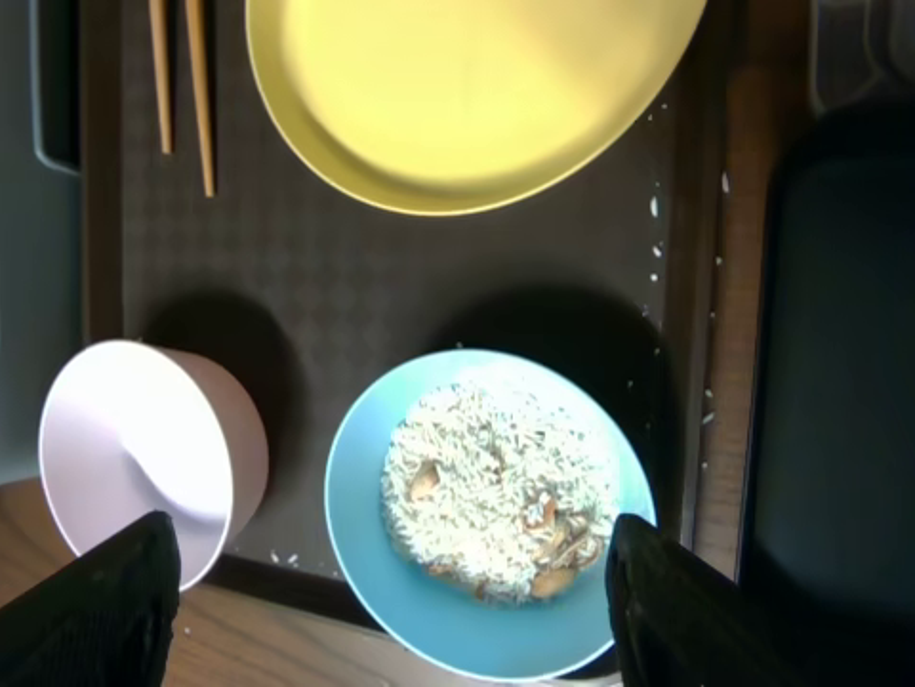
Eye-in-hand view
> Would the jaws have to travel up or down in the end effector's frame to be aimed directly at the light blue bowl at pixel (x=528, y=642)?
In the gripper's own frame, the vertical direction toward the light blue bowl at pixel (x=528, y=642) is down.
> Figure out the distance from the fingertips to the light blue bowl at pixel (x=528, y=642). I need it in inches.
That's about 6.8 inches.
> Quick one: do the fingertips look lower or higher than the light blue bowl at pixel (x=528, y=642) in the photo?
In the photo, the fingertips appear higher than the light blue bowl at pixel (x=528, y=642).
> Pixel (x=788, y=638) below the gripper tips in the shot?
Yes.
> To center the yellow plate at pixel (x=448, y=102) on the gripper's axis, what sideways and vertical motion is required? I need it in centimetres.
The sideways and vertical offset from the gripper's axis to the yellow plate at pixel (x=448, y=102) is 2.5 centimetres to the right and 5.5 centimetres up.
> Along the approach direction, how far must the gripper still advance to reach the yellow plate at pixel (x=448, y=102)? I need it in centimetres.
The yellow plate at pixel (x=448, y=102) is 20.2 centimetres ahead.
